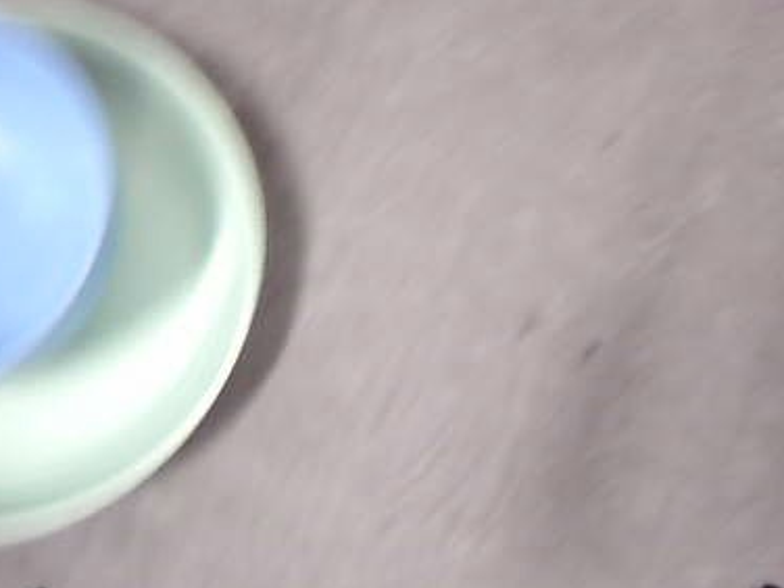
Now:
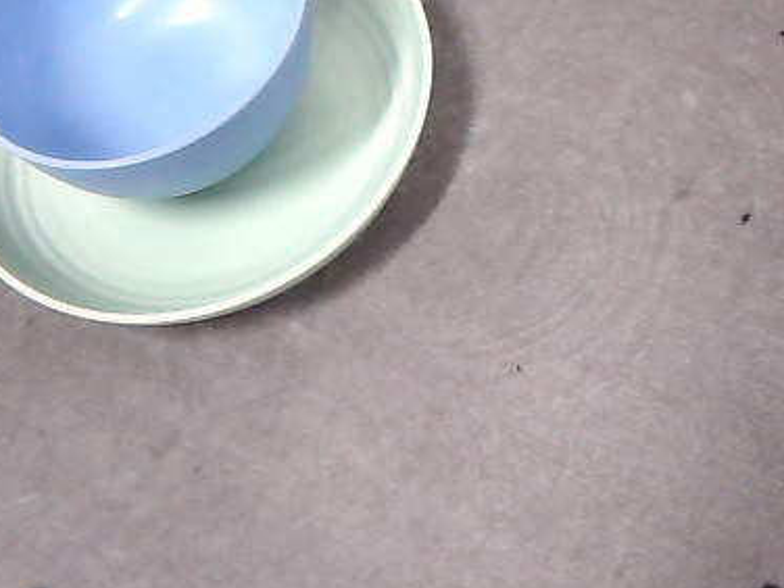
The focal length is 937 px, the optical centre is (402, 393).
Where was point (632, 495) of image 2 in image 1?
out of view
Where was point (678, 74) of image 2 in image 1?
[513, 190]
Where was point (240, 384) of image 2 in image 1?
[98, 572]
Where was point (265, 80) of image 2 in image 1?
[83, 274]
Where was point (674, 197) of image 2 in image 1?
[521, 330]
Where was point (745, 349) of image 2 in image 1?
[599, 490]
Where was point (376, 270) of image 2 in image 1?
[227, 430]
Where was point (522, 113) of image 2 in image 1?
[360, 241]
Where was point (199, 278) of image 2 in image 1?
[34, 457]
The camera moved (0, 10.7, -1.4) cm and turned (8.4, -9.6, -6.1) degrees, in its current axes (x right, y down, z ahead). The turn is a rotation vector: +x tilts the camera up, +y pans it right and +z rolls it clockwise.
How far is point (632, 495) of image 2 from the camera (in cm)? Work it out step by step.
Match in image 1: out of view, so can't triangulate
Depth ≈ 31.0 cm
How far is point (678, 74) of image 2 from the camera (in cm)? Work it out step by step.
Match in image 1: (513, 190)
Lens distortion: small
With the camera's turn undone = (513, 190) rotated by (-8.4, 9.6, 6.1) degrees = (687, 347)
Shift in y = 347 - 74 = 273 px
Pixels from centre = 347 - 393 = -46 px
Depth = (focal length · move down - pixels from centre · move ahead) / shift = (937 · 10.7 - (-46) · (-1.4)) / 273 = (10025.9 - 64.4) / 273 = 9961.5 / 273 = 36.5 cm
